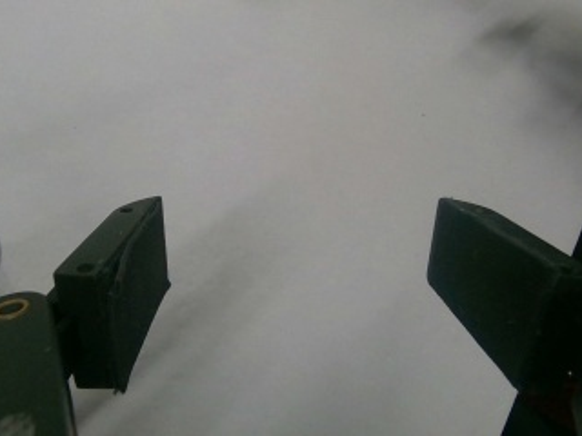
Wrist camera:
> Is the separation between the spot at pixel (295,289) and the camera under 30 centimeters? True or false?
true
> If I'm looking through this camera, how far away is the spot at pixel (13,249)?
Around 13.0 centimeters.
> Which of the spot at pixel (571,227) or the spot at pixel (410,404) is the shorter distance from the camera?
The spot at pixel (410,404) is in front.
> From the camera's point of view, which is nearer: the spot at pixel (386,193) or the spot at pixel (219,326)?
the spot at pixel (219,326)
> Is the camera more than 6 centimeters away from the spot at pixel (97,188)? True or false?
true
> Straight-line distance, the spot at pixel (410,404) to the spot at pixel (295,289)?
Roughly 6.4 centimeters in a straight line.
